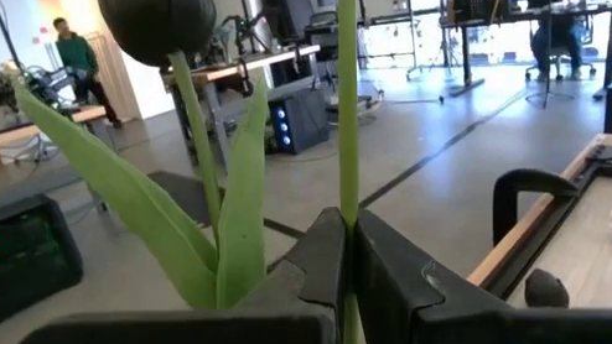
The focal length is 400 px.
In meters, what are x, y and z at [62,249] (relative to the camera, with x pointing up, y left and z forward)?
(-0.397, 1.251, 2.075)

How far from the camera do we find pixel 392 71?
5081 millimetres

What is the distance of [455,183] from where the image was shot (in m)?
2.44

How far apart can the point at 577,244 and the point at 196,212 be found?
243.9 centimetres

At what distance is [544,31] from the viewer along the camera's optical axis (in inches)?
148.72

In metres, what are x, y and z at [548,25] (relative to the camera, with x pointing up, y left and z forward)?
(1.307, -2.155, 3.467)

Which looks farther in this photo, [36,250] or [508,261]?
[36,250]

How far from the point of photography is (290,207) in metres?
2.51

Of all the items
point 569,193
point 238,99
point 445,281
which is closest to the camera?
point 445,281

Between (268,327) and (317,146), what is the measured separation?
344.7 centimetres

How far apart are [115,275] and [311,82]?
2184 mm

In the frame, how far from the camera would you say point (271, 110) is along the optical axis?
3375 mm

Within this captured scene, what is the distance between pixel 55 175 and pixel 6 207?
0.968ft

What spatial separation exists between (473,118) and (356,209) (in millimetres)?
3697

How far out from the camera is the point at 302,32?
3811mm

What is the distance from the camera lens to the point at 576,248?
1.407ft

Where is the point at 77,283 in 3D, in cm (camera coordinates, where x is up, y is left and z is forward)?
(-58.4, 119.3, 211.2)

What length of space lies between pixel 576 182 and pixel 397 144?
2729mm

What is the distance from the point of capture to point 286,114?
10.765 ft

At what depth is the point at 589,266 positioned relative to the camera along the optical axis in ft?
1.31

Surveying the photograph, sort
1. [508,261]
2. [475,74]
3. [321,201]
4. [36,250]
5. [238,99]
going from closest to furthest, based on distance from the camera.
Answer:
[508,261] → [36,250] → [321,201] → [238,99] → [475,74]

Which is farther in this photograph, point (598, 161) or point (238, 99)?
point (238, 99)

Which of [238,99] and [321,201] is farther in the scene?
[238,99]
